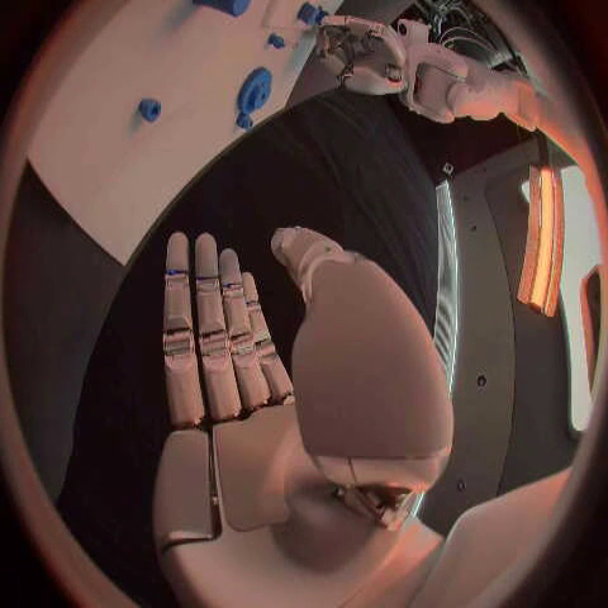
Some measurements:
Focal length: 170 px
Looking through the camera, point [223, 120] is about 16 cm away.
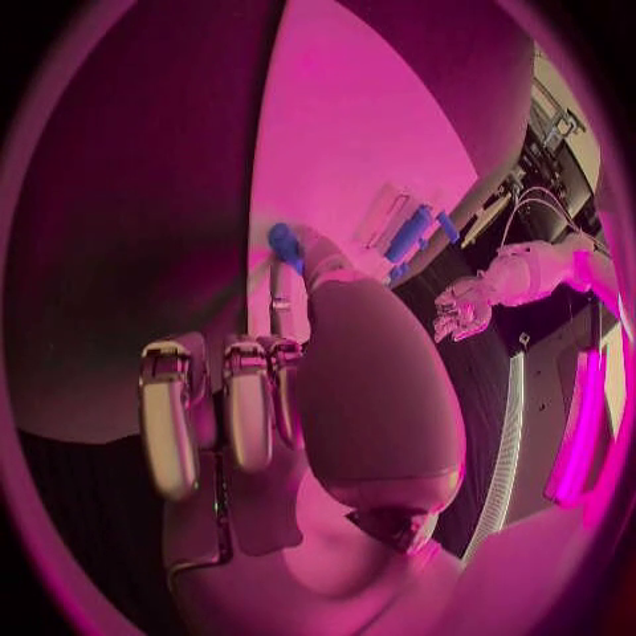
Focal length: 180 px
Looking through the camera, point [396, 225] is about 16 cm away.
